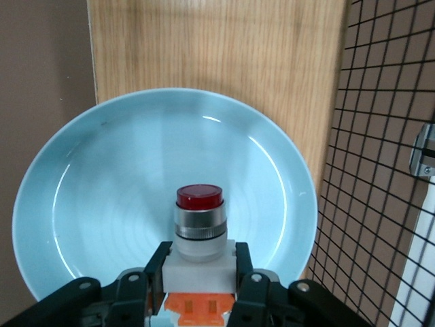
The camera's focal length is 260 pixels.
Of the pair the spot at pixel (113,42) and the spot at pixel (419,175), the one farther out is the spot at pixel (419,175).
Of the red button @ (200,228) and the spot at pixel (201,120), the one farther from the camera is the spot at pixel (201,120).
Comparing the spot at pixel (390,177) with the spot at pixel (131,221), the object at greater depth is the spot at pixel (390,177).
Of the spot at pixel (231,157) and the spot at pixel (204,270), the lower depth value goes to the spot at pixel (204,270).
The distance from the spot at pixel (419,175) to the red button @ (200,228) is 41.6 centimetres.
